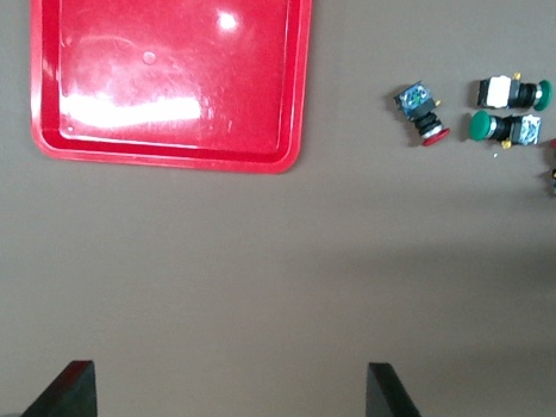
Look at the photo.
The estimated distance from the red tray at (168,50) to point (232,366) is 43.4 centimeters.
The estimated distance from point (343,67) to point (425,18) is 11.9 centimeters.
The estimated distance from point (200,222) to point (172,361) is 20.4 centimeters.
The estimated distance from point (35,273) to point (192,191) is 24.4 centimeters.
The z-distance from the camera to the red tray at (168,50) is 57.8 centimeters.
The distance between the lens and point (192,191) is 60.7 centimeters.
